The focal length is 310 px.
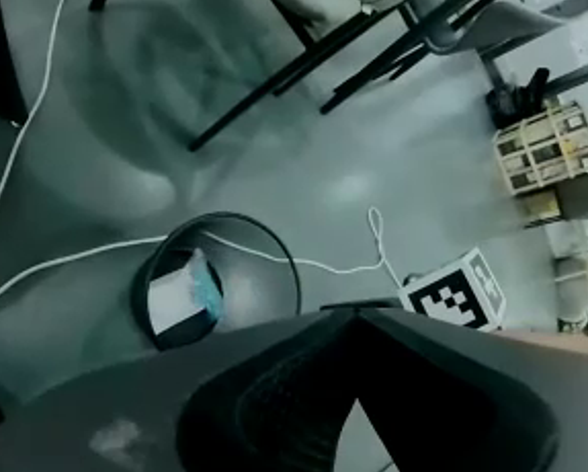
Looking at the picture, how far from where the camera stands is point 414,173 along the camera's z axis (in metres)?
1.321

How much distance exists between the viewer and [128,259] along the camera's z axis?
1.960 feet

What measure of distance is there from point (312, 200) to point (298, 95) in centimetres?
35.2

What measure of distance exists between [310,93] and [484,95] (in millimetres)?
2628

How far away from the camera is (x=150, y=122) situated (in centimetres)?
65.3

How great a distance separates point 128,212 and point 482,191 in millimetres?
2051

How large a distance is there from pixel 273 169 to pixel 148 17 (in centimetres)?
52.7

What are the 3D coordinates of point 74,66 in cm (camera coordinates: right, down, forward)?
(-48.7, -32.7, 54.9)

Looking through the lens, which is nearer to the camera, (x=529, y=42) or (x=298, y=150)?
(x=298, y=150)

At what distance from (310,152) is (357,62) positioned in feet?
1.949

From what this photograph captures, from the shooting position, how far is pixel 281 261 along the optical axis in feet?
2.645

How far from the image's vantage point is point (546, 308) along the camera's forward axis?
250.1cm

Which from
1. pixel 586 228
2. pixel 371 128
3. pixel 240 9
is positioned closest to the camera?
pixel 240 9

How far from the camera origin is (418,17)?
27.93 inches

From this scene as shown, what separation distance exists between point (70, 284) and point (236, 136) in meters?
0.502

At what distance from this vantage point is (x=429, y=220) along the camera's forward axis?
1324mm

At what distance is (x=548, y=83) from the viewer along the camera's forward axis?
2.579 meters

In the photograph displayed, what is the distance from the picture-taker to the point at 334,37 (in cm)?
42.7

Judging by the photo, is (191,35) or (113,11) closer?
(113,11)

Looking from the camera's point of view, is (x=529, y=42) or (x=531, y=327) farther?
(x=529, y=42)

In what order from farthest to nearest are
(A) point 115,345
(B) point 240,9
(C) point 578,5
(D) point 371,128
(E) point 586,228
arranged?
(E) point 586,228, (C) point 578,5, (D) point 371,128, (B) point 240,9, (A) point 115,345

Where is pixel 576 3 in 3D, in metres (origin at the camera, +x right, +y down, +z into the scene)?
(3.003, -2.356, 1.849)

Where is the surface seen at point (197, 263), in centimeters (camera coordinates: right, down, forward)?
(-19.3, 5.8, 63.9)
